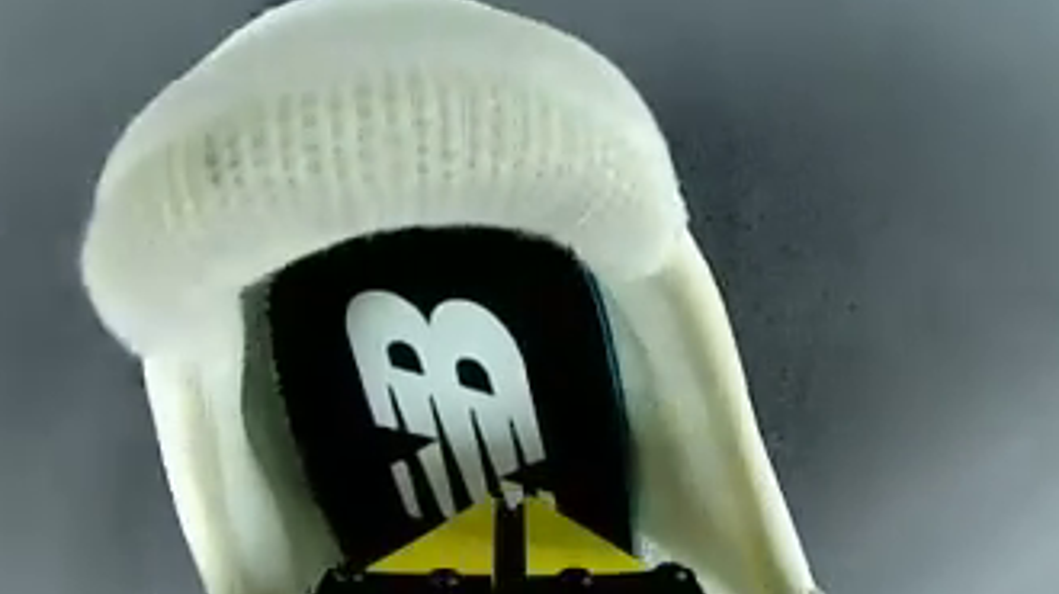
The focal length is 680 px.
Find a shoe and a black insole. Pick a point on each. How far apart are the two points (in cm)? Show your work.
Shoe: at (389, 252), depth ≈ 12.3 cm
Black insole: at (441, 354), depth ≈ 12.6 cm
Offset across the image ≈ 2.1 cm
Depth offset = 12.6 − 12.3 = 0.3 cm
Distance = √(offset across the image² + depth offset²) = √(2.1² + 0.3²) = 2.1 cm
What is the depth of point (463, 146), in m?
0.091
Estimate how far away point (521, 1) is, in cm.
15.3
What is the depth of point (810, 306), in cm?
17.3
